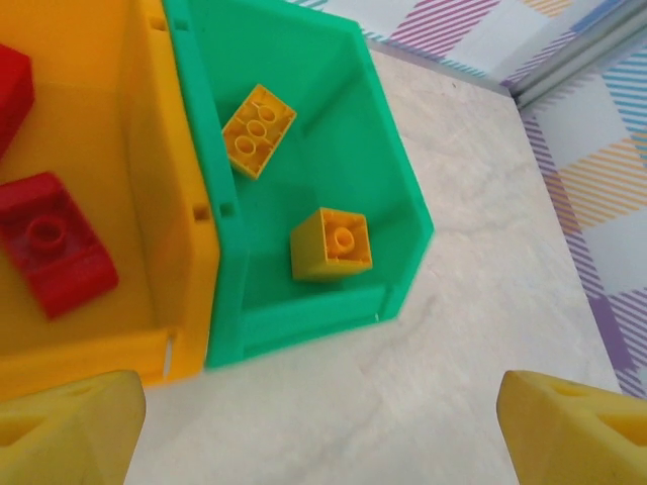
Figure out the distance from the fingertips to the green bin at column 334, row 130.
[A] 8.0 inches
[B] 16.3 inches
A

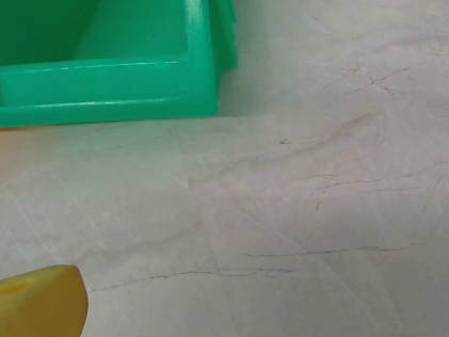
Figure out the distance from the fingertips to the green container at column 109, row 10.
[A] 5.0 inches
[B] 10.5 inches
B

